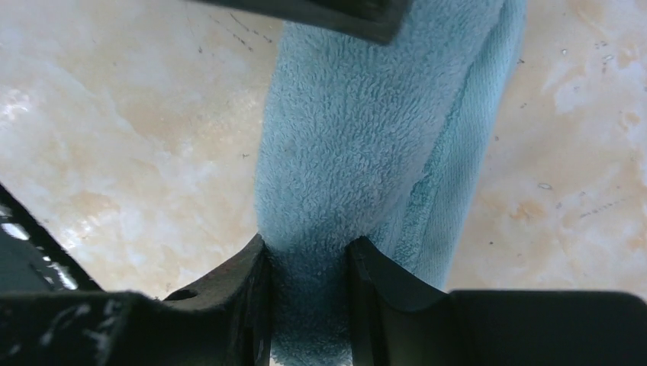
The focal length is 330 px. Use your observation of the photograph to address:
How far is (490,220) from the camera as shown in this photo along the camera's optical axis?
0.161 m

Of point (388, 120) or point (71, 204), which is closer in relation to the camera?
point (388, 120)

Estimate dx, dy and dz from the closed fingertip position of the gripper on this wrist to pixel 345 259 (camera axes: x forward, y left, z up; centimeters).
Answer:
(-3.4, -1.1, -0.6)

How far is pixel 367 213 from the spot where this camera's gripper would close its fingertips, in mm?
47

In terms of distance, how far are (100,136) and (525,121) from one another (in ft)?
0.632

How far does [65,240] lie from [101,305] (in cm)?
17.3

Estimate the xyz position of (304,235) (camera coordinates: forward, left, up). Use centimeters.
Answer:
(10.5, 0.6, -1.6)

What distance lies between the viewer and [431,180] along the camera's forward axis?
129mm

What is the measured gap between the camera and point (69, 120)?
147 mm

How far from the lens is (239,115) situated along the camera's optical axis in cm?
14.6

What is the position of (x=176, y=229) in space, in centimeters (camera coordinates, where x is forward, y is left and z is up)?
(16.3, 7.3, -2.2)

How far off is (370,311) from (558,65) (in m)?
0.141

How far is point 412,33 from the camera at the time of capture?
0.093 metres

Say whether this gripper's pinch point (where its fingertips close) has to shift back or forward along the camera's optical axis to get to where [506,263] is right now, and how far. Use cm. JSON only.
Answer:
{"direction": "forward", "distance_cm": 1.9}

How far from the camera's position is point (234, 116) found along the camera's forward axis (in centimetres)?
14.6

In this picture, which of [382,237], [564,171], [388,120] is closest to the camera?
[388,120]

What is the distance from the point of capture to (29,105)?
0.146 meters

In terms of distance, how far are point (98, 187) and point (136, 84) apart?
0.177 ft

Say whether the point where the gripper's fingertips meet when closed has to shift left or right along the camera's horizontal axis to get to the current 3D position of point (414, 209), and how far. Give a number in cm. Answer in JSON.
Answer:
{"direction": "right", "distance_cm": 4.0}

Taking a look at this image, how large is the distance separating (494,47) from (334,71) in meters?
0.069

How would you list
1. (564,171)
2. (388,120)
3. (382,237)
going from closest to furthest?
1. (388,120)
2. (382,237)
3. (564,171)

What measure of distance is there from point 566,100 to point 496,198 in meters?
0.052

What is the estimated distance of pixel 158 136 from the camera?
14.9cm

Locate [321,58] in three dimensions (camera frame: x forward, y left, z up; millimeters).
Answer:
(90, 1, 35)

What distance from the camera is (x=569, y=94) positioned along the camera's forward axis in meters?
0.143

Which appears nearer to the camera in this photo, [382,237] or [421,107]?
[421,107]

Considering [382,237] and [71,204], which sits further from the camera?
[71,204]
